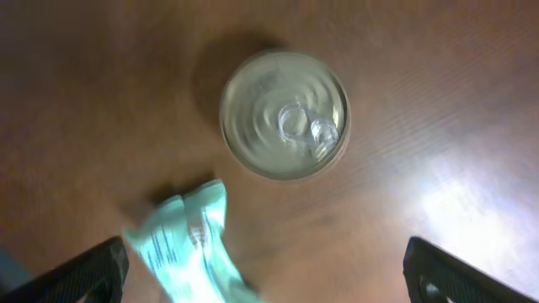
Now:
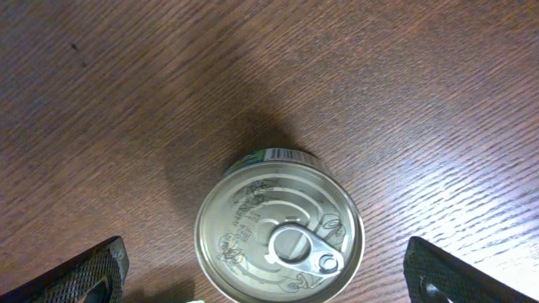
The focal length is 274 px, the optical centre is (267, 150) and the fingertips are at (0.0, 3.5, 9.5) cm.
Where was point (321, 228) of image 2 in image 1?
[317, 106]
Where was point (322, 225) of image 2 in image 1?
[317, 104]
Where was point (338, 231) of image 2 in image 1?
[329, 105]
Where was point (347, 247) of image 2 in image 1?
[337, 118]
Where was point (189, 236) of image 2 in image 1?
[212, 132]
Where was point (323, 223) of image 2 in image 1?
[318, 100]
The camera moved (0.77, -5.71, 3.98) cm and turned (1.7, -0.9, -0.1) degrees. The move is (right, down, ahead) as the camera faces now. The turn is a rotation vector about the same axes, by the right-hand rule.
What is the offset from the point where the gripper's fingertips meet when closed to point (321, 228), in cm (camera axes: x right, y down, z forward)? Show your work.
In image 1: (317, 106)
Lens distortion: small
Without the rotation = (317, 106) rotated by (-1.7, 0.9, 0.1) degrees = (321, 114)
Disparity in y = 114 - 228 = -114 px
Pixels from centre = 114 - 150 = -36 px
Depth = (focal length · move down - pixels from centre · move ahead) / disparity = (274 · (-5.71) - (-36) · 3.98) / (-114) = (-1564.54 - (-143.28)) / (-114) = -1421.26 / (-114) = 12.5 cm
Right of the camera = (x - centre x) · depth / focal length = (321 - 267) · 12.5 / 274 = 2.5 cm
Down from the camera = (y - centre y) · depth / focal length = (228 - 150) · 12.5 / 274 = 3.6 cm
From the fingertips = (right, down, depth) - fingertips = (2.5, 3.6, 12.5) - (0.0, 3.5, 9.5) = (2.5, 0.1, 3.0) cm
Is that point where the fingertips would close? no
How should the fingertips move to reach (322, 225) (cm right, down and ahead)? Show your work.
In image 1: (317, 104)
Lens distortion: small
Without the rotation = (317, 104) rotated by (-1.7, 0.9, 0.1) degrees = (321, 112)
Disparity in y = 112 - 225 = -113 px
Pixels from centre = 112 - 150 = -38 px
Depth = (focal length · move down - pixels from centre · move ahead) / disparity = (274 · (-5.71) - (-38) · 3.98) / (-113) = (-1564.54 - (-151.24)) / (-113) = -1413.3 / (-113) = 12.5 cm
Right of the camera = (x - centre x) · depth / focal length = (322 - 267) · 12.5 / 274 = 2.5 cm
Down from the camera = (y - centre y) · depth / focal length = (225 - 150) · 12.5 / 274 = 3.4 cm
From the fingertips = (right, down, depth) - fingertips = (2.5, 3.4, 12.5) - (0.0, 3.5, 9.5) = (2.5, -0.1, 3.0) cm
Is that point where the fingertips would close? no
